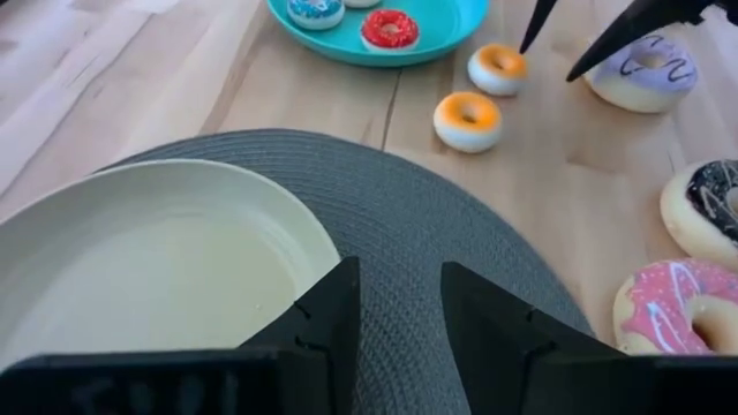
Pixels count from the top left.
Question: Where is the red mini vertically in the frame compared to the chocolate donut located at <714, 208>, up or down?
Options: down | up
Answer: up

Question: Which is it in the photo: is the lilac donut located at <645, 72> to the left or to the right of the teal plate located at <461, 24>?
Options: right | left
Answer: right

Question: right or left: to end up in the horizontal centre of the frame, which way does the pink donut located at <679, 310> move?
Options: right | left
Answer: left

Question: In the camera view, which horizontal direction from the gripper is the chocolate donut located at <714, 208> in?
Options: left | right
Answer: right

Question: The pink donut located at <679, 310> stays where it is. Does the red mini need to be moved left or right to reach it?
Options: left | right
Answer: right

